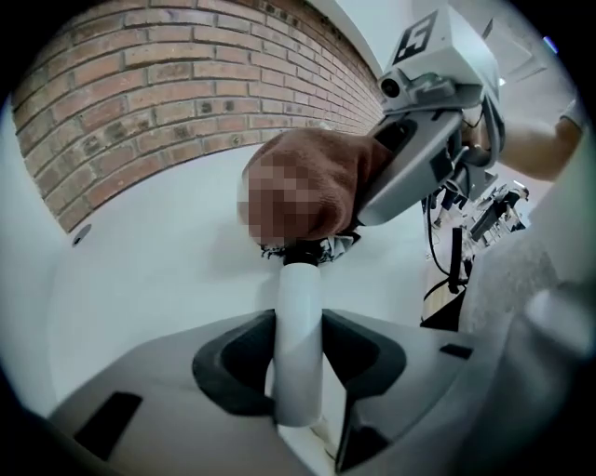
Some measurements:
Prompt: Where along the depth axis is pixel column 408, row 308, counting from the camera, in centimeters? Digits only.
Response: 12.6

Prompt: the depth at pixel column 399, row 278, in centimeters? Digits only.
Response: 15.3

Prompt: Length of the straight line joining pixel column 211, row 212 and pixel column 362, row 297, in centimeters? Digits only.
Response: 23.1

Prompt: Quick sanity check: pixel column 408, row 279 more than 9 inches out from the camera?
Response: No

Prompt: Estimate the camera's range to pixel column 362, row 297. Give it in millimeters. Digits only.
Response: 133

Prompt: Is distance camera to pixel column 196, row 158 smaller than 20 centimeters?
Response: No

